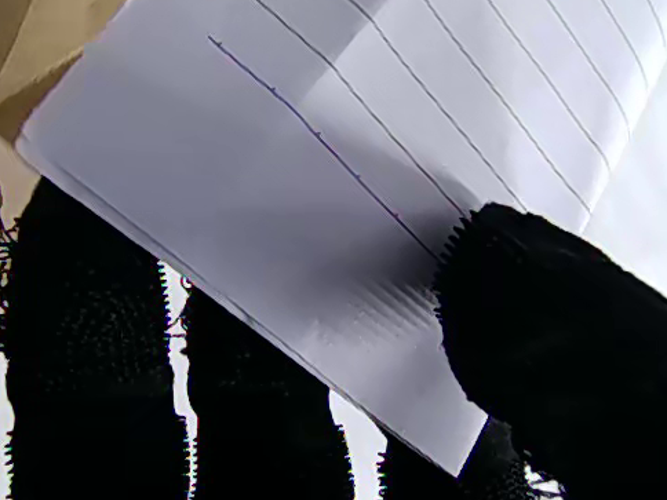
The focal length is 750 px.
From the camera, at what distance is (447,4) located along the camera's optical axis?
0.333ft

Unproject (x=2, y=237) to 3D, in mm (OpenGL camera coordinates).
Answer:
(-212, 8, -471)

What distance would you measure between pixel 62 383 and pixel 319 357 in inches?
1.26

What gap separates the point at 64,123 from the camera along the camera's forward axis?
0.081 m

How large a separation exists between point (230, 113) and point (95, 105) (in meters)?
0.015

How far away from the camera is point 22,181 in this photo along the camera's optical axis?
48.1 centimetres

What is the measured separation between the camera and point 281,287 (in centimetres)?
9.3

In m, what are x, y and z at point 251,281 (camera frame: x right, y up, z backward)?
(-0.010, -0.004, -0.091)

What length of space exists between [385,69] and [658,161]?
779 mm

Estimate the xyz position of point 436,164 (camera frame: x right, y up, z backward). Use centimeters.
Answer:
(1.4, 1.1, -10.2)

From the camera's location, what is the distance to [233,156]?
0.291 feet

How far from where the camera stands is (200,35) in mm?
87

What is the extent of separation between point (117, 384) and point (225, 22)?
44 millimetres

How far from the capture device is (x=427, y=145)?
0.332 feet

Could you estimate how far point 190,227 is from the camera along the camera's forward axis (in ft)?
0.287

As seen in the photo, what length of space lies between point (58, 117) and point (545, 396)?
0.059m

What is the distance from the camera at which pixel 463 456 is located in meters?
0.109
